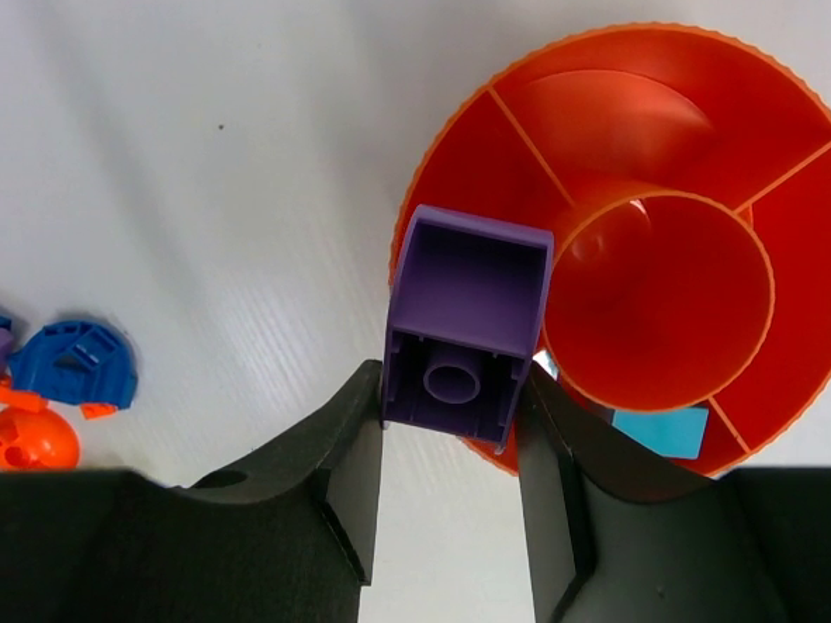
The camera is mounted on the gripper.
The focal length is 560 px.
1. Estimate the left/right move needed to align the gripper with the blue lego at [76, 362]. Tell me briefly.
Best guess: 18.1cm to the left.
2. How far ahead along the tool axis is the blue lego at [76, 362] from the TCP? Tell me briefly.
6.8cm.
